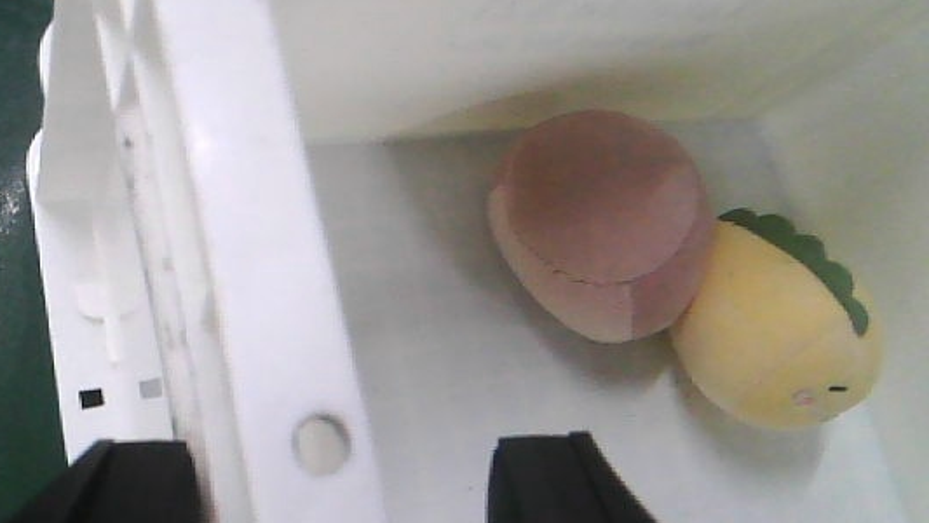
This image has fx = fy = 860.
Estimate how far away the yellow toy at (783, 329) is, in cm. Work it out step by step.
Physical span ≈ 7.2 cm
Edges: (744, 421), (820, 245)
Span in the image = √((820 - 744)² + (421 - 245)²) = 192 px
Distance from the camera = focal length · physical span / span in the image = 860 · 7.2 / 192 = 32.2 cm
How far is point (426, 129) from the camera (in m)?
0.354
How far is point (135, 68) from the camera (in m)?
0.126
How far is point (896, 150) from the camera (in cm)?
36.6
